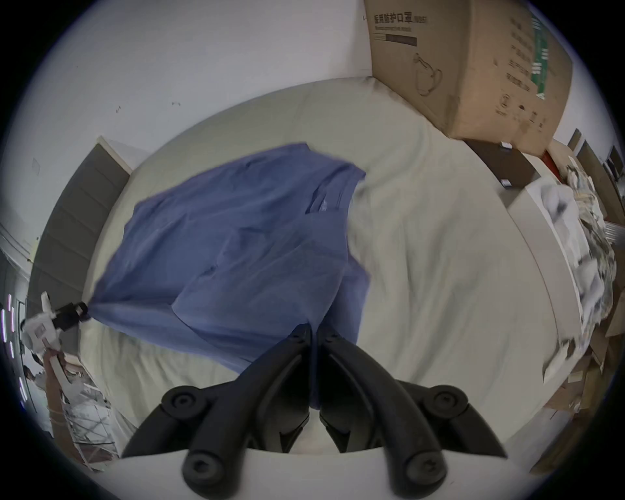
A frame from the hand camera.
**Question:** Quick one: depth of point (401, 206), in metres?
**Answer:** 0.237 metres

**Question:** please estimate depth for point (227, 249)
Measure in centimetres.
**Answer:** 25.6 centimetres

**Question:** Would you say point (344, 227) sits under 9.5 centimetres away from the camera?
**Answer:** no

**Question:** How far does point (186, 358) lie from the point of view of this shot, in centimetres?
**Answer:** 19.8 centimetres

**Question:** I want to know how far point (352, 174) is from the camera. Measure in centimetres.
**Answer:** 27.4 centimetres

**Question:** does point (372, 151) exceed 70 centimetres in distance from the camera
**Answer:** no

